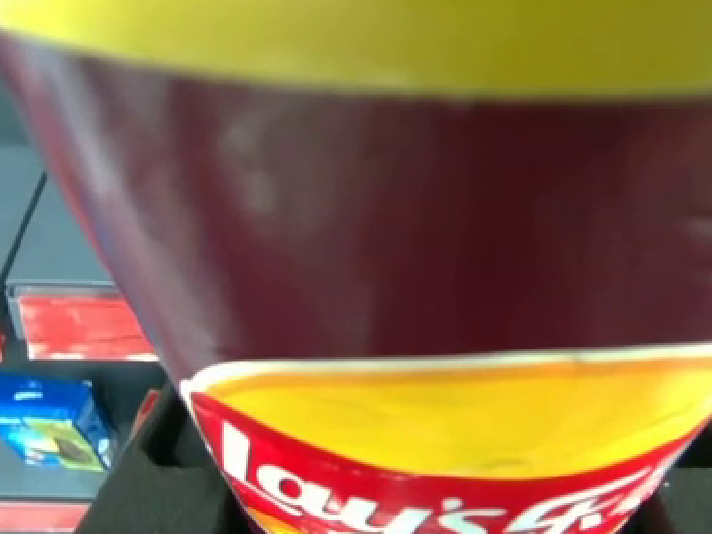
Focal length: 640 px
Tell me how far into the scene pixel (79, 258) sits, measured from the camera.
approximately 379 mm
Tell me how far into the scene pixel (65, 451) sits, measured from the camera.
approximately 645 mm
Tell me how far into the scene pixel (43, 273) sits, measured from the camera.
approximately 372 mm
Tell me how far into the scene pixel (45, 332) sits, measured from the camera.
approximately 358 mm
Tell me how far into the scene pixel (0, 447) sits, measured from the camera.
approximately 710 mm
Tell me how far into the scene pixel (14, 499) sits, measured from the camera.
approximately 685 mm
